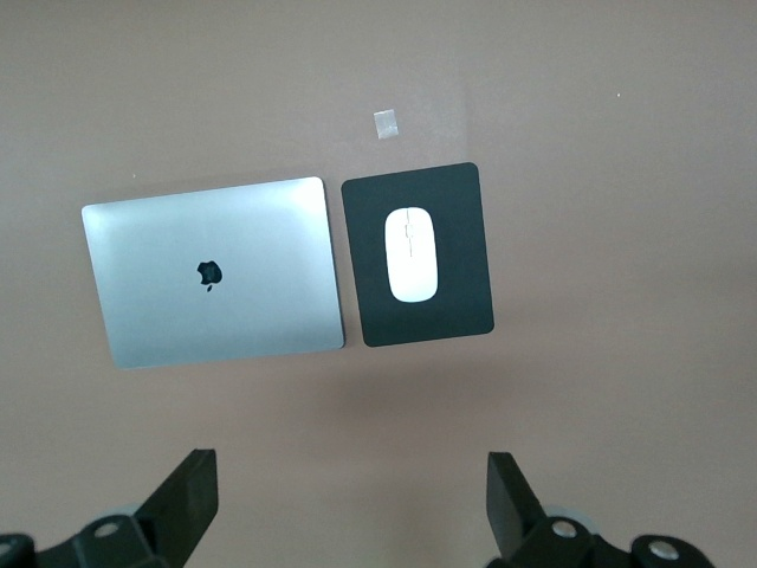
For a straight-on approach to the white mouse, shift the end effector 41 millimeters right and 101 millimeters up.
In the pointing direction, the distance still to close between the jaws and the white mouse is 400 millimeters.
